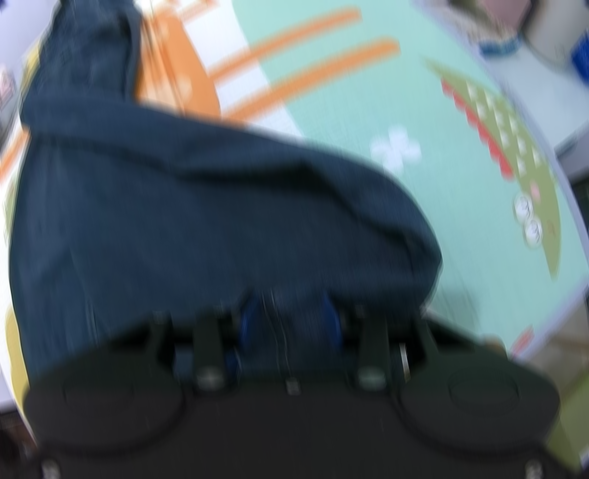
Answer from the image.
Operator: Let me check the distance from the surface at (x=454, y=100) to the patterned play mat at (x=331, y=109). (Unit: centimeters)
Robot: 11.2 cm
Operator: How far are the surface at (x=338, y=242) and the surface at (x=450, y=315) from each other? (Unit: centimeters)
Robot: 10.5 cm
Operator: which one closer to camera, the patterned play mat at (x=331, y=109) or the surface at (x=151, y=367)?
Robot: the surface at (x=151, y=367)
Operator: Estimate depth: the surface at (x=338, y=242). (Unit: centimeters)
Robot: 16.5 cm
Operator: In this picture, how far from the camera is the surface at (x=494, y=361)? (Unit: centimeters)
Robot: 5.1 cm
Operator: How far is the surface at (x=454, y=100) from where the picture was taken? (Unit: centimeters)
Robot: 19.0 cm
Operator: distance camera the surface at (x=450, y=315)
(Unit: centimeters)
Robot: 17.4 cm
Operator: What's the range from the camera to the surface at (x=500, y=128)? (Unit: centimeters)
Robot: 17.9 cm
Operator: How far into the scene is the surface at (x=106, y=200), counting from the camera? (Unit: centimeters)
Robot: 19.4 cm
